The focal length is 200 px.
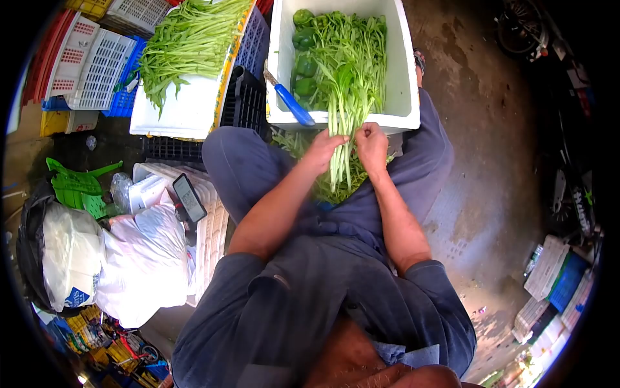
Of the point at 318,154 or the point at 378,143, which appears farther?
the point at 318,154

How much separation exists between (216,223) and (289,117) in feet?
1.798

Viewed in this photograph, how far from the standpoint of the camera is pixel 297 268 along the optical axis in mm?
282

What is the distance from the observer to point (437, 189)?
1.467ft

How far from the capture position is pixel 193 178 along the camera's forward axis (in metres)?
0.689

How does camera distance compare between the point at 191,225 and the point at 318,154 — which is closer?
the point at 318,154

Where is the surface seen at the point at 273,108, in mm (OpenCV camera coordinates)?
(-90, -220, 517)

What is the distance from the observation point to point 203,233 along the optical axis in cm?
65.2

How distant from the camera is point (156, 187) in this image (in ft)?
2.031

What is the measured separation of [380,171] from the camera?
16.50 inches

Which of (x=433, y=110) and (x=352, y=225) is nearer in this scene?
(x=352, y=225)

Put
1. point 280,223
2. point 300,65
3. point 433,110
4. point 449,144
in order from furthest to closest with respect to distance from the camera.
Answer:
point 300,65 → point 433,110 → point 449,144 → point 280,223

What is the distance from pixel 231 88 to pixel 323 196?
50.1 cm

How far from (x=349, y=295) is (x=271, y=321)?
10.3 centimetres

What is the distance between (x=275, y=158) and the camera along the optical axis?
50.1 centimetres

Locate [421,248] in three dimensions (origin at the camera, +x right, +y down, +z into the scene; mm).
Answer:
(253, 135, 364)

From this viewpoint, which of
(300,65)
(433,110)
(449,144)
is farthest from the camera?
(300,65)

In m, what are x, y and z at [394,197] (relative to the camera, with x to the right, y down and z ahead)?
(0.194, 0.024, 0.402)

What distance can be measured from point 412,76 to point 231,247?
648 millimetres

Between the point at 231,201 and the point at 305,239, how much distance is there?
192 millimetres

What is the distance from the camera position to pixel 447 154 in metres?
0.418

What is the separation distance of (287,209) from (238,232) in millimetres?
110

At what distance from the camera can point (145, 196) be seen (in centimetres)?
59.8
